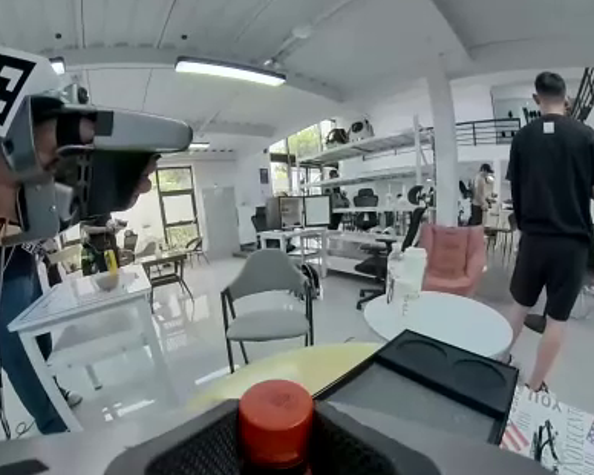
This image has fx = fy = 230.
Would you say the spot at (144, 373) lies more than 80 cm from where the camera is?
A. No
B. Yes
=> B
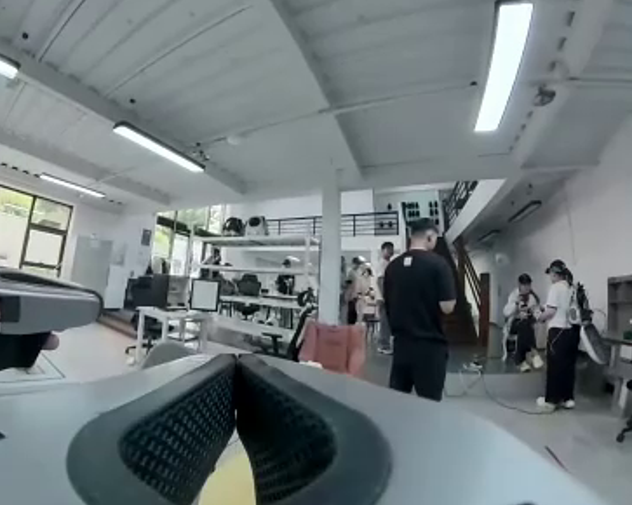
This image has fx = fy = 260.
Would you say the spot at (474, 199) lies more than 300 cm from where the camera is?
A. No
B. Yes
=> B
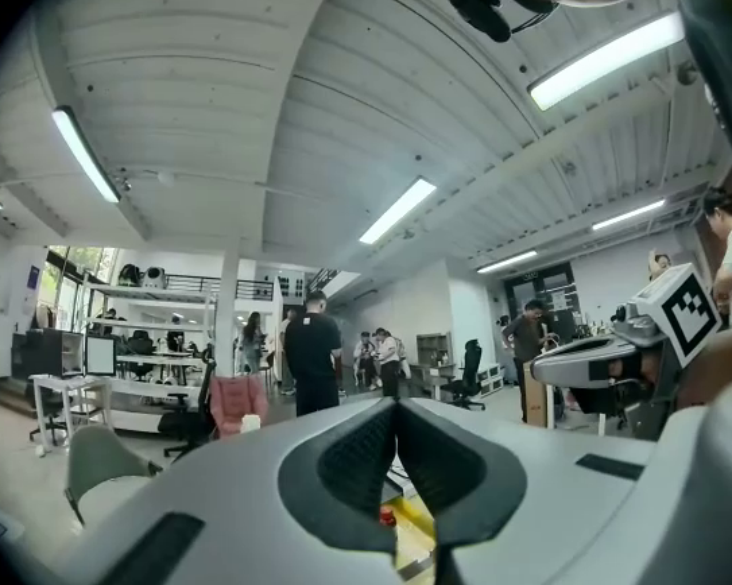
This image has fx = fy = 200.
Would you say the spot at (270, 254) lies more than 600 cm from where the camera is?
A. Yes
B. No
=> B
